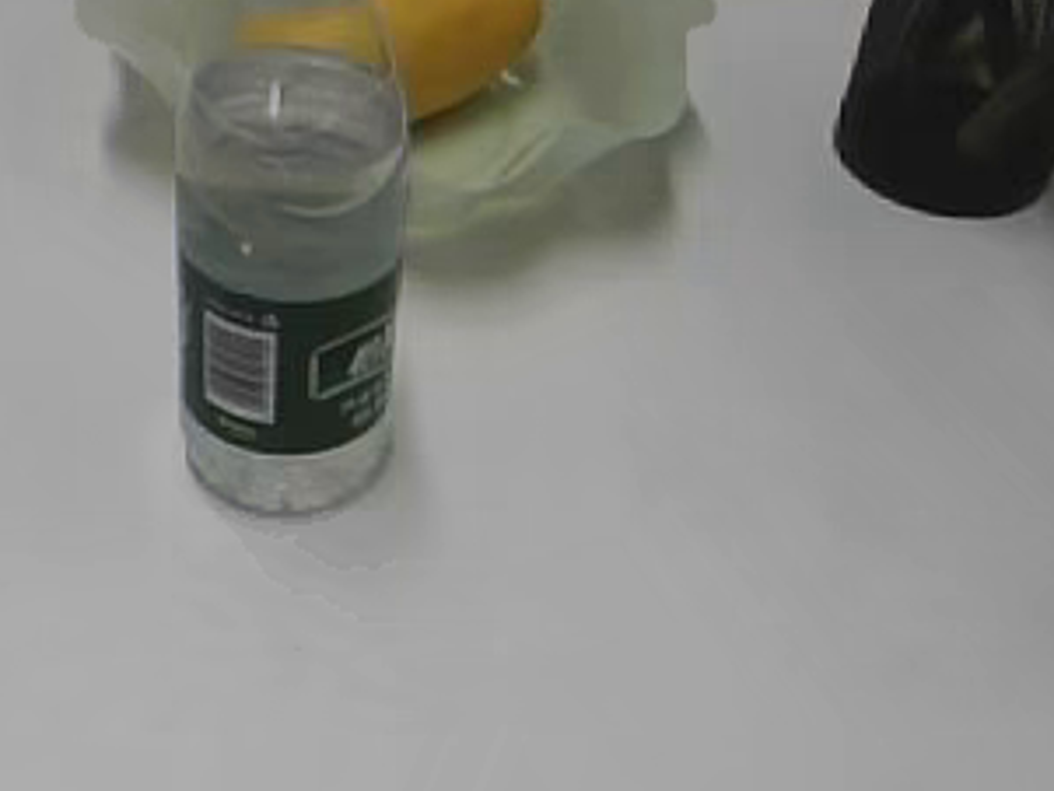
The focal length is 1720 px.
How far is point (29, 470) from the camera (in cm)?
47.3
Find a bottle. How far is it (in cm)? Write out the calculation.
Location: (292, 120)
Opposite edges: (180, 176), (404, 176)
Apparent size = 404 - 180 = 224 px
Physical size ~ 5.2 cm
Distance from the camera = focal length * physical size / apparent size = 1720 * 5.2 / 224 = 39.9 cm
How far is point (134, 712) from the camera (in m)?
0.418
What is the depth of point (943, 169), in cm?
59.0
